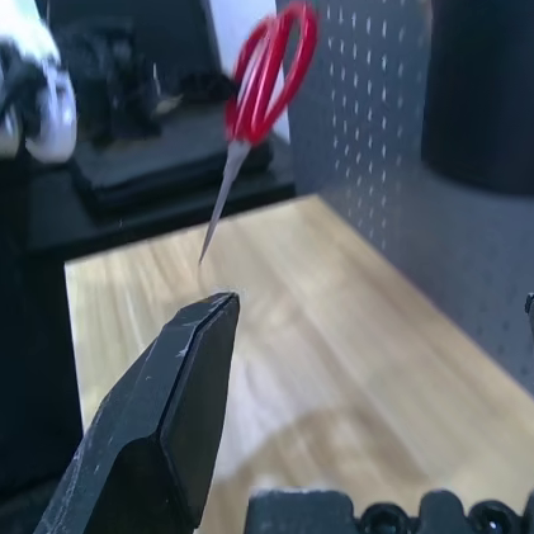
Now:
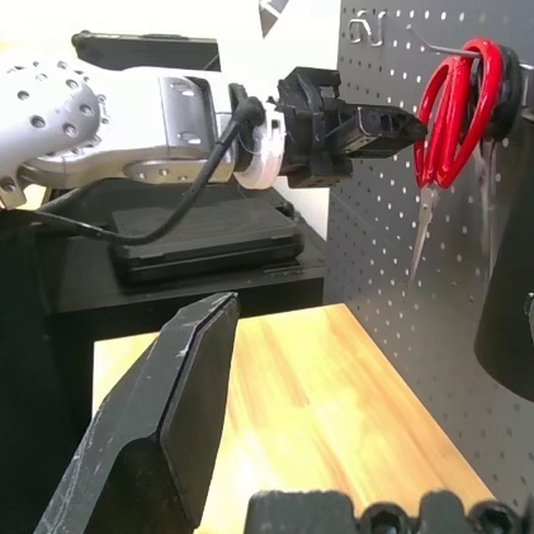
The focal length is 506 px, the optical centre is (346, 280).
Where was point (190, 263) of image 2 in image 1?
[157, 184]
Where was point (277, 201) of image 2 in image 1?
hidden
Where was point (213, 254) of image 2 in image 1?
[180, 172]
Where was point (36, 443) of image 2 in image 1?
[39, 385]
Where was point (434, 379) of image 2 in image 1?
[412, 250]
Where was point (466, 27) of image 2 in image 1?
out of view
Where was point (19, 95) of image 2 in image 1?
out of view
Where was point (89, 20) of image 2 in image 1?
out of view
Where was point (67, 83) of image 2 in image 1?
out of view
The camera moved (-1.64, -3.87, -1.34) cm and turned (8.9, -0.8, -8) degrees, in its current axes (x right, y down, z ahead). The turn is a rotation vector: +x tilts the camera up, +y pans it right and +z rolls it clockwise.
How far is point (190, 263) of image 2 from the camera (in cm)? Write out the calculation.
Match in image 1: (157, 184)
Lens distortion: small
Without the rotation = (157, 184) rotated by (-8.9, 0.8, 8) degrees = (178, 240)
Shift in y = 240 - 263 = -23 px
Pixels from centre = 240 - 280 = -40 px
Depth = (focal length × move down - pixels from centre × move ahead) / shift = (506 × (-3.87) - (-40) × (-1.34)) / (-23) = (-1958.22 - 53.6) / (-23) = -2011.82 / (-23) = 87.5 cm
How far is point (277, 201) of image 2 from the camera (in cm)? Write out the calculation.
Match in image 1: hidden, so can't triangulate
Estimated depth ≈ 114.0 cm
